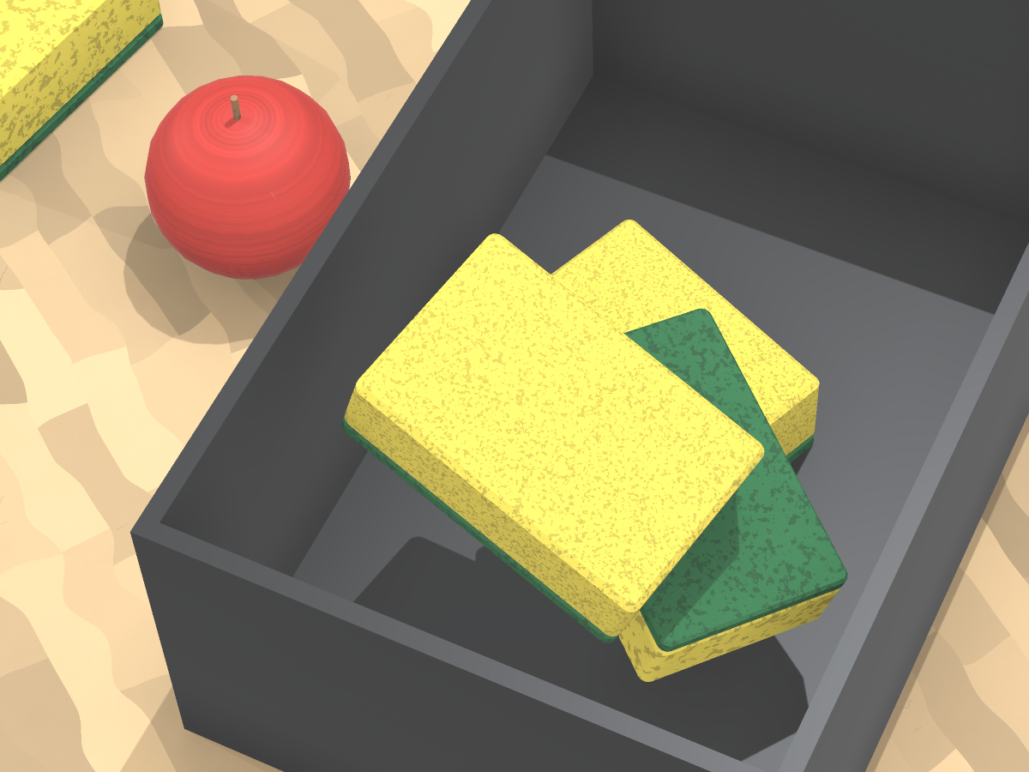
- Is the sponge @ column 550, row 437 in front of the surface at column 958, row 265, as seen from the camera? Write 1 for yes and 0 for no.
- 1
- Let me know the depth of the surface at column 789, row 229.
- 100.9 cm
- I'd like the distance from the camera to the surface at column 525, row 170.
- 101.5 cm
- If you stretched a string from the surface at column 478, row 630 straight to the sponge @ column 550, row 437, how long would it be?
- 11.4 cm
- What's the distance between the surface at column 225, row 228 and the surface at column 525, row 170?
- 11.5 cm
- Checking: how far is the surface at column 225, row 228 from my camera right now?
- 96.4 cm
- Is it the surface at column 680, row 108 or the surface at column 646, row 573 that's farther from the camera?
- the surface at column 680, row 108
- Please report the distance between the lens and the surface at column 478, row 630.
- 92.4 cm
